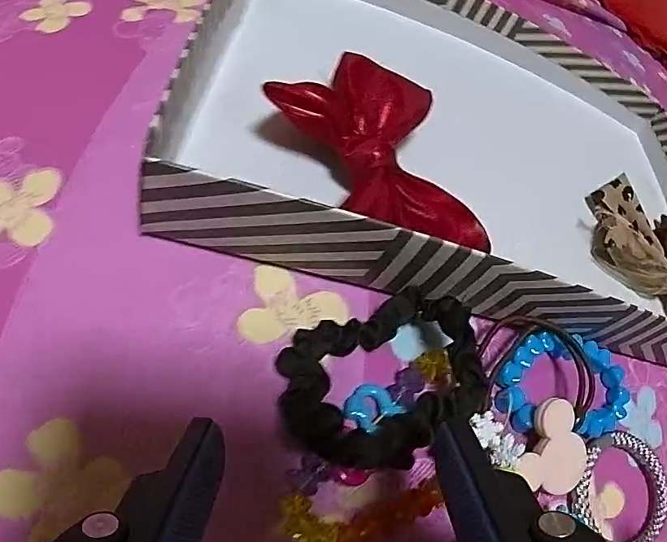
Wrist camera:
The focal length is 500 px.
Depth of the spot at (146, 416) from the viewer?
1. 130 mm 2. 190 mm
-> 1
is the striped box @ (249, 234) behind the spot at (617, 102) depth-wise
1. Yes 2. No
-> 2
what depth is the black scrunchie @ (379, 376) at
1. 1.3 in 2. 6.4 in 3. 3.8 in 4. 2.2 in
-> 2
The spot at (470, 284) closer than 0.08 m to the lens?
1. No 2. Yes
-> 1
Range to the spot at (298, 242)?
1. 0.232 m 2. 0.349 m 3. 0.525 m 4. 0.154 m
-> 4
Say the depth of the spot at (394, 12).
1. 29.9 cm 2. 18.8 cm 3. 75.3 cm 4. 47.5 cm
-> 1
